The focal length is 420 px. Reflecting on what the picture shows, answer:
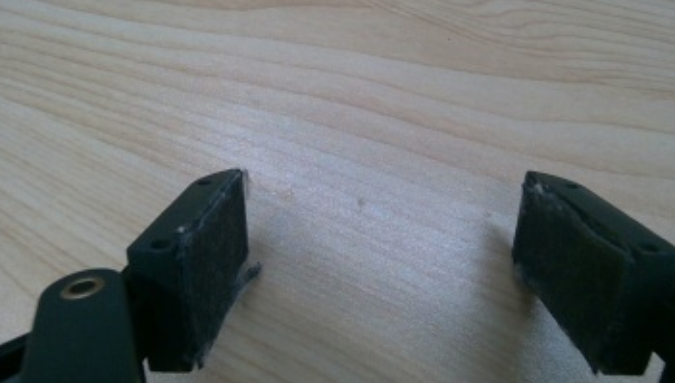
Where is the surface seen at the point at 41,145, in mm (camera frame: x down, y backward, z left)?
(-13, -122, 85)

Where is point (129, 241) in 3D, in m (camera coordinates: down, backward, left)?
(0.013, -0.107, 0.053)

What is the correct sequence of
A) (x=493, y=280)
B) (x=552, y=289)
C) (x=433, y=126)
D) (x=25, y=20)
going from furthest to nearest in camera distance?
(x=25, y=20) → (x=433, y=126) → (x=493, y=280) → (x=552, y=289)

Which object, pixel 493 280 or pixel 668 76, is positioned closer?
pixel 493 280

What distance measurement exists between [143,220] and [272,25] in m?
0.08

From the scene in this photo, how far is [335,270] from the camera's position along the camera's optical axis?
10.3 centimetres

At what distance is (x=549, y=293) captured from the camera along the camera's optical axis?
0.259ft

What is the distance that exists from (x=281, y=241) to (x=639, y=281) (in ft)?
0.24

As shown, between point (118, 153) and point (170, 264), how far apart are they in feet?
0.24

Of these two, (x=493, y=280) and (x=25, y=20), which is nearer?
(x=493, y=280)

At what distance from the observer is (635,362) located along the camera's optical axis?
0.07m

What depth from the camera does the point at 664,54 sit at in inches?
5.30

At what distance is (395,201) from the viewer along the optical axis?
11.1 centimetres

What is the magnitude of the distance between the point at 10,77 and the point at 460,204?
0.473ft

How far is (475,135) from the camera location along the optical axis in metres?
0.12

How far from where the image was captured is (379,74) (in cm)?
13.2

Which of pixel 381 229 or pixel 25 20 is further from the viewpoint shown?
pixel 25 20

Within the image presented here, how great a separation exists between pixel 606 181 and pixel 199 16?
14.0 cm

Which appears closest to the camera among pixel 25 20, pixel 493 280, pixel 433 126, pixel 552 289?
pixel 552 289

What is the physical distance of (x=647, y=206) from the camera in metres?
0.11

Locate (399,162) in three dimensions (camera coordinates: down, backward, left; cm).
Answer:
(-0.8, -11.7, -1.7)

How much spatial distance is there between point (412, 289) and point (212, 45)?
10.1cm

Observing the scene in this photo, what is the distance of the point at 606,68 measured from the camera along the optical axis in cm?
13.2
